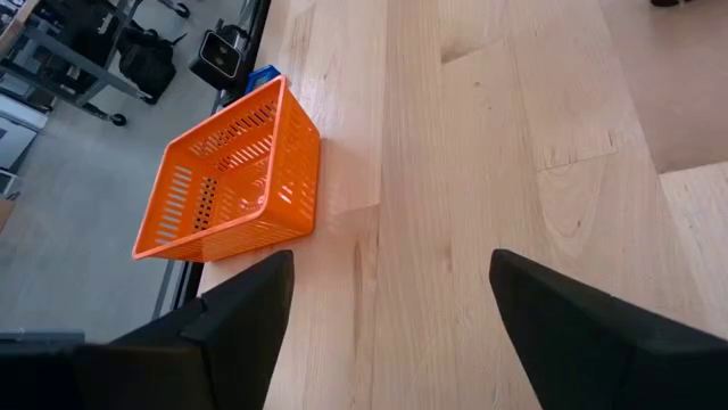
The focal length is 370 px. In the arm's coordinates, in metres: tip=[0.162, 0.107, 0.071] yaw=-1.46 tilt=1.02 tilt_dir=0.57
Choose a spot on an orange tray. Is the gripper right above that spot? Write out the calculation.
Orange tray: pixel (231, 205)
Spot straight below the gripper: (488, 314)
Error right in the image ~ -0.214 m
Error up in the image ~ 0.123 m
Image right, in the arm's axes = (cos(yaw), sin(yaw)) = (cos(-1.46), sin(-1.46)) = (0.111, -0.994)
Image up, in the arm's axes = (-sin(yaw), cos(yaw)) = (0.994, 0.111)
Move = error right * image right + error up * image up = -0.214 * (0.111, -0.994) + 0.123 * (0.994, 0.111) = (0.099, 0.226) m
New position = tip + move = (0.162, 0.107) + (0.099, 0.226) = (0.261, 0.333) m
Length of the move = sqrt(0.099**2 + 0.226**2) = 0.247 m
Lined up (within 0.02 m)? 0.247 >= 0.02, so no
